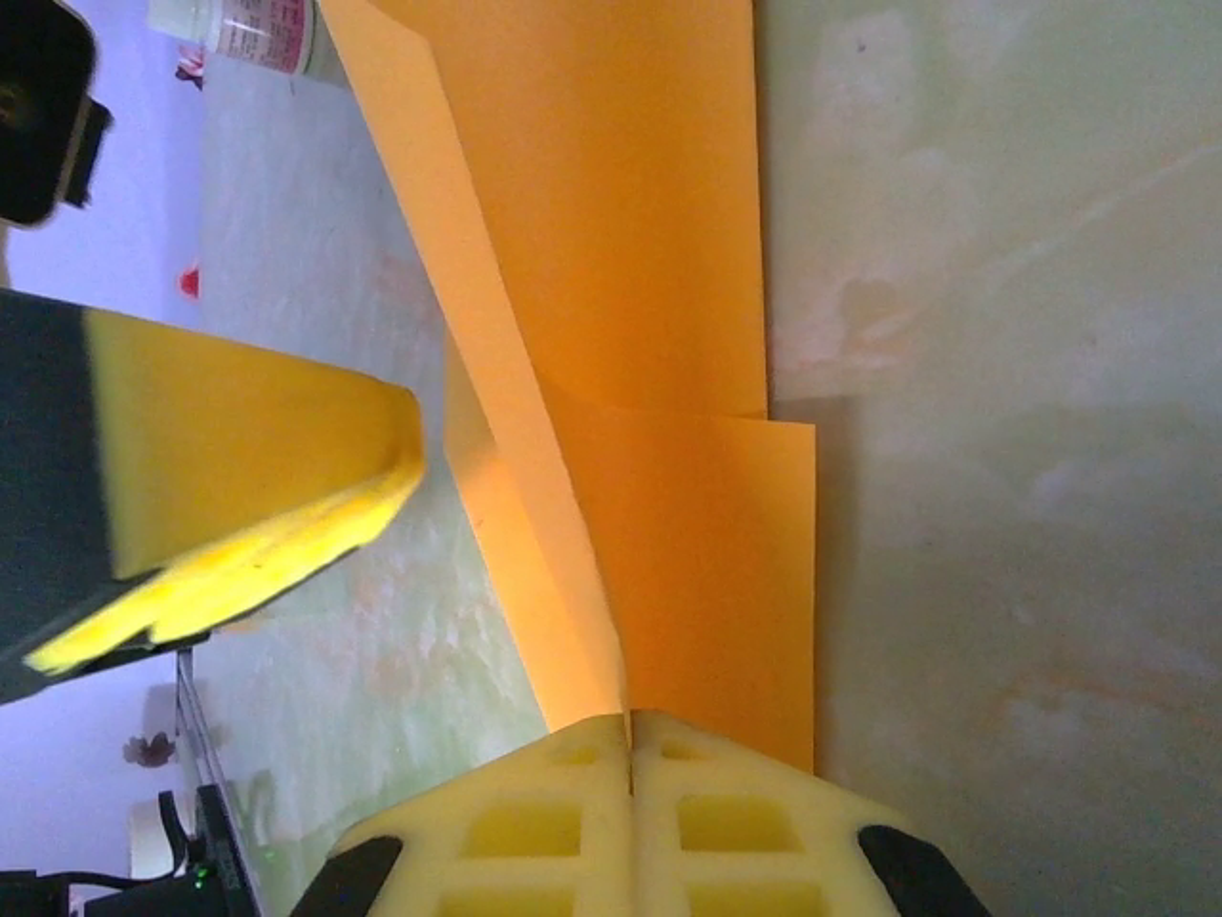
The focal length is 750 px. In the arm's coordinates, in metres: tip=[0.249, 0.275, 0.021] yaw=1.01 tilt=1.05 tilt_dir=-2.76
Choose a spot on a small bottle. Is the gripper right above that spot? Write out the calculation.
Small bottle: at (281, 37)
Spot straight below the gripper: (698, 735)
Error right in the image ~ -0.192 m
Error up in the image ~ 0.208 m
Image right, in the arm's axes = (cos(yaw), sin(yaw)) = (cos(1.01), sin(1.01)) = (0.532, 0.847)
Image up, in the arm's axes = (-sin(yaw), cos(yaw)) = (-0.847, 0.532)
Move = error right * image right + error up * image up = -0.192 * (0.532, 0.847) + 0.208 * (-0.847, 0.532) = (-0.278, -0.052) m
Target = tip + move = (0.249, 0.275) + (-0.278, -0.052) = (-0.029, 0.223) m
Length of the move = sqrt((-0.278)**2 + (-0.052)**2) = 0.283 m
Lined up (within 0.02 m)? 0.283 >= 0.02, so no
